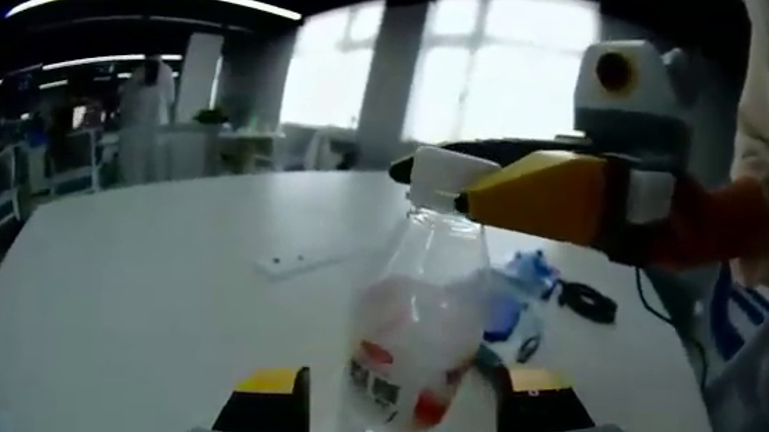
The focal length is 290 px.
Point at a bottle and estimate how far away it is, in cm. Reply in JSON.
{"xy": [419, 313], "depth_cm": 9.7}
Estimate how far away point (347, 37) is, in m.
3.010
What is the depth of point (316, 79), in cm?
340.7
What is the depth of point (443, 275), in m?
0.096
